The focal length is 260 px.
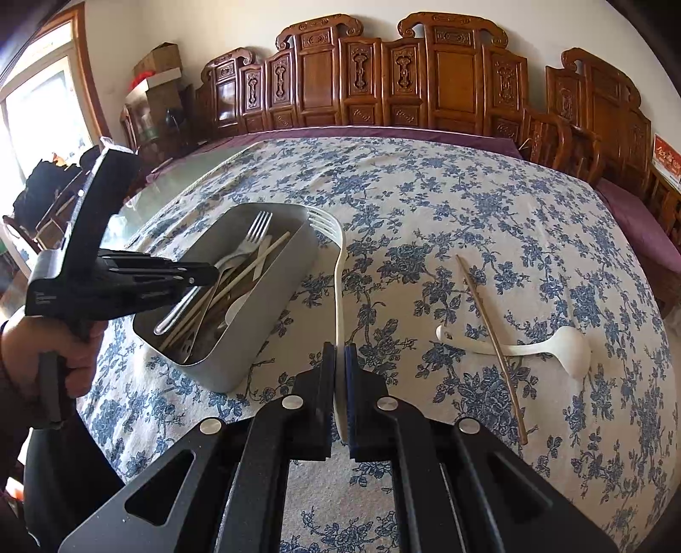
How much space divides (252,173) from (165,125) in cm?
159.1

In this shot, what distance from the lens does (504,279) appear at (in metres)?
0.24

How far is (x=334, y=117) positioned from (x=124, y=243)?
1.17m

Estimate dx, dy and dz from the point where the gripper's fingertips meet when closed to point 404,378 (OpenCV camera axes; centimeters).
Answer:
(5.0, 3.5, 6.3)

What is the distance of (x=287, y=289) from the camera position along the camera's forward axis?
251mm

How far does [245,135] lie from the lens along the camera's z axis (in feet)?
4.44

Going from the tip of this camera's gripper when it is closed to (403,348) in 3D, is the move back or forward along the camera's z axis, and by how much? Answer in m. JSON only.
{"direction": "forward", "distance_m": 0.081}

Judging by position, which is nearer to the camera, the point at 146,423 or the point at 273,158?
the point at 146,423

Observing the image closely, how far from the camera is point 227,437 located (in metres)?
0.06

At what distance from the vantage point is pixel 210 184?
532mm

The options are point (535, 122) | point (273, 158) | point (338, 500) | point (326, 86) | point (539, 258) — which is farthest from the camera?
point (326, 86)

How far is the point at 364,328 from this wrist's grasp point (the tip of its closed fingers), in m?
0.10

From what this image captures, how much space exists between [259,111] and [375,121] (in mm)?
743

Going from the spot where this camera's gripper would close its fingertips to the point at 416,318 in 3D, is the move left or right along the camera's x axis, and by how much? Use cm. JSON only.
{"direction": "right", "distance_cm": 6.8}

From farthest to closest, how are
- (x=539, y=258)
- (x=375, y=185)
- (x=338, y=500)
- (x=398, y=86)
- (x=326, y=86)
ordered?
(x=326, y=86) > (x=398, y=86) > (x=375, y=185) > (x=539, y=258) > (x=338, y=500)

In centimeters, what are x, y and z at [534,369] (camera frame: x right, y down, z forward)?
(16.9, 7.1, 17.2)

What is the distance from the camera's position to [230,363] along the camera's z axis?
184 millimetres

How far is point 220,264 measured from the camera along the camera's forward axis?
0.28m

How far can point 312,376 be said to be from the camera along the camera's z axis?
94mm

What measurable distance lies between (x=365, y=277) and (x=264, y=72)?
5.283ft

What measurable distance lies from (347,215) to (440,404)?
0.881ft

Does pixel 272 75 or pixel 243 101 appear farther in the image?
pixel 243 101

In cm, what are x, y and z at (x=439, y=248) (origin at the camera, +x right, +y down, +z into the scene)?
(11.7, -4.5, 28.7)

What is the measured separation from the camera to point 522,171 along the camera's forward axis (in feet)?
1.39

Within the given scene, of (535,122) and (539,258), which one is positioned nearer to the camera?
(539,258)

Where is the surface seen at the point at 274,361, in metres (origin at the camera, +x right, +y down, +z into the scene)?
(-0.056, 0.064, 0.216)

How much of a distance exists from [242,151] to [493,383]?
80.9cm
